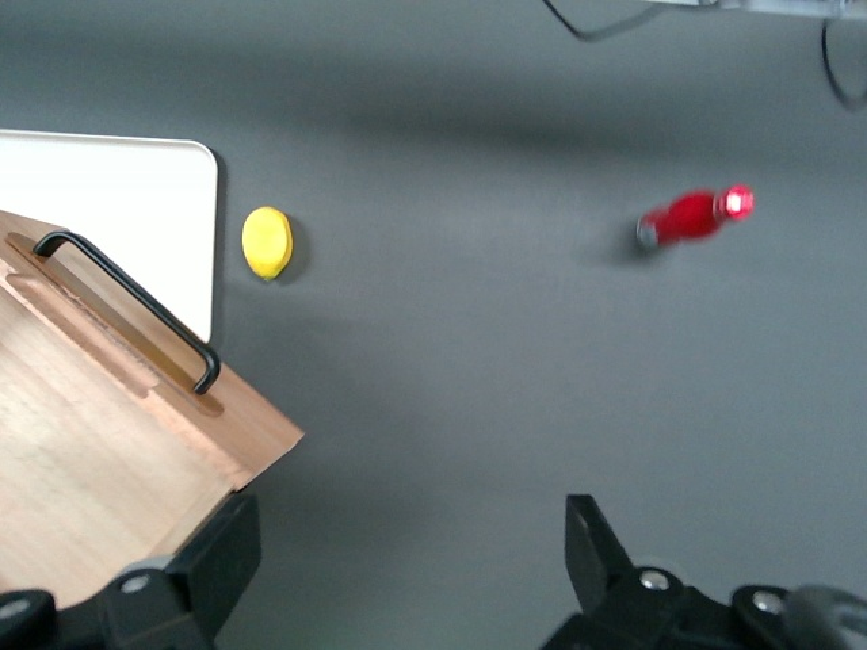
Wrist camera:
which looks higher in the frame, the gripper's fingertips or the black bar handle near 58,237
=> The black bar handle near 58,237 is higher in the frame.
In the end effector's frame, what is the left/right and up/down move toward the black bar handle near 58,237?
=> 27.4 cm to the left and 8.8 cm up in the gripper's own frame.
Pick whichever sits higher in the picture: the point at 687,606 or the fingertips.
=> In the picture, the fingertips appear higher than the point at 687,606.
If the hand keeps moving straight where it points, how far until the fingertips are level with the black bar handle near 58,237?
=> I'd say 23.9 cm.
